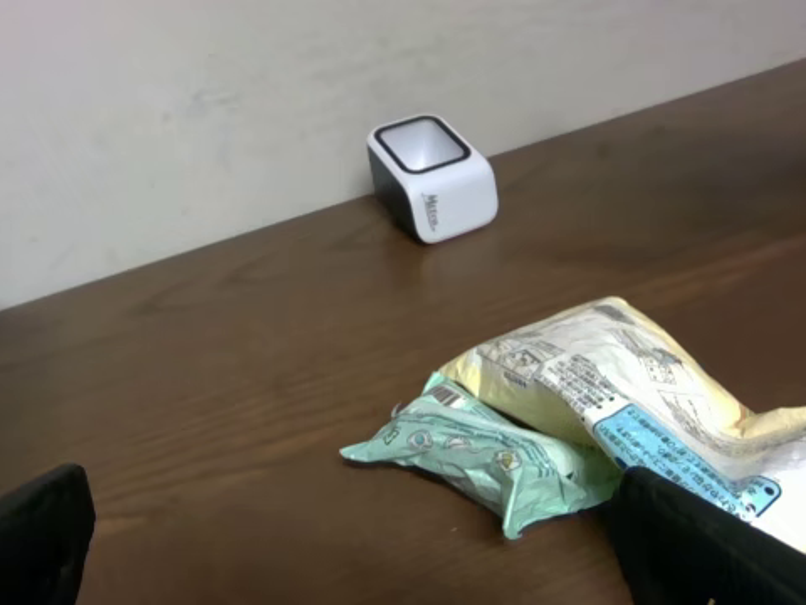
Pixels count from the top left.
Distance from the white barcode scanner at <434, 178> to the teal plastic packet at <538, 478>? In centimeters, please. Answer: Best guess: 30.1 centimeters.
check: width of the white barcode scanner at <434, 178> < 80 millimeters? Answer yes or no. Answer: no
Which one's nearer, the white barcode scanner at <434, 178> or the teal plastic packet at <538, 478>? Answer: The teal plastic packet.
